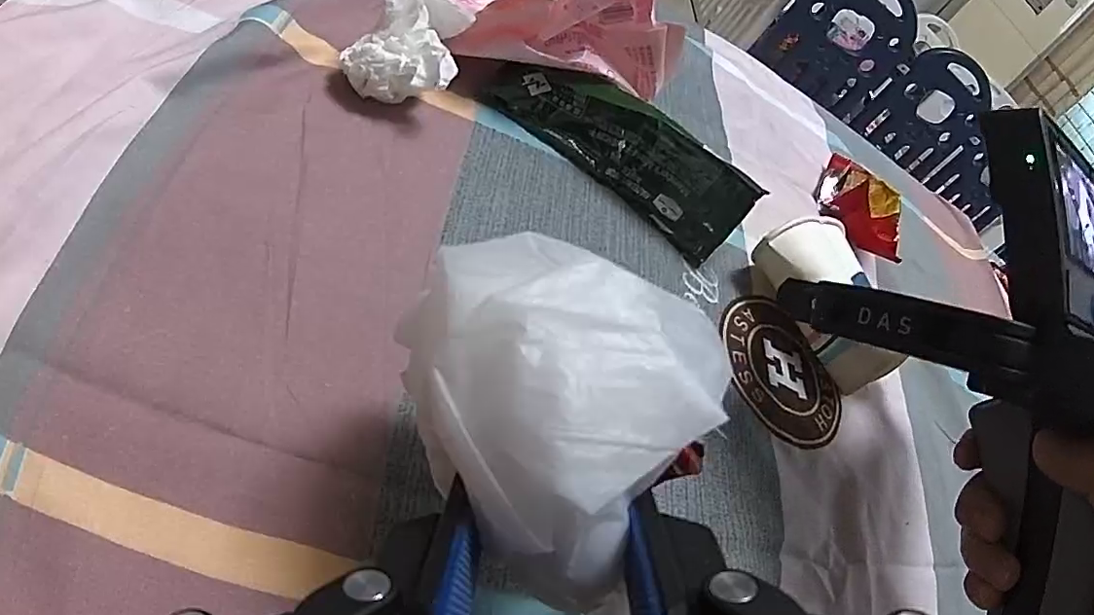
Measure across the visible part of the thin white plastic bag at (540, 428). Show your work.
Real span ~ 5.7 cm
Endpoints: (491, 557), (606, 260)
Span in pixels = sqrt((606 - 491)**2 + (557 - 260)**2) = 318 px
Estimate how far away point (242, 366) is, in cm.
15.8
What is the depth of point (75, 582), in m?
0.104
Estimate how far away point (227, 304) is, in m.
0.165
